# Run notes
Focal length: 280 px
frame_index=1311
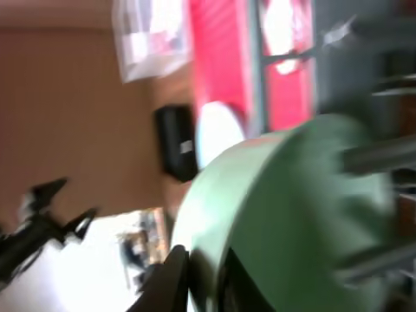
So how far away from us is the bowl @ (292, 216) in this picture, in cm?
About 15.6 cm.

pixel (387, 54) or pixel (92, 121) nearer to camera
Pixel (387, 54).

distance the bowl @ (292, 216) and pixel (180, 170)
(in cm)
About 54.2 cm.

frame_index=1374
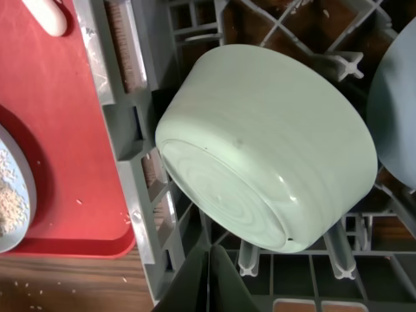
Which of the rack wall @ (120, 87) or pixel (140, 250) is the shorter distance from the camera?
The rack wall @ (120, 87).

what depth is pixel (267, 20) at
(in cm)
About 18.8 cm.

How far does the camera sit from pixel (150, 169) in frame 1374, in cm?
About 16.8 cm.

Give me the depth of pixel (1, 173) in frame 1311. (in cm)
About 90.2 cm.

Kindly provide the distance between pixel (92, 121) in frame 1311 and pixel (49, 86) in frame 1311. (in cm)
About 17.7 cm.

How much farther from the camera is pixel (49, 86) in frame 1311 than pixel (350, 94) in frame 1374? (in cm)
76.6 cm.

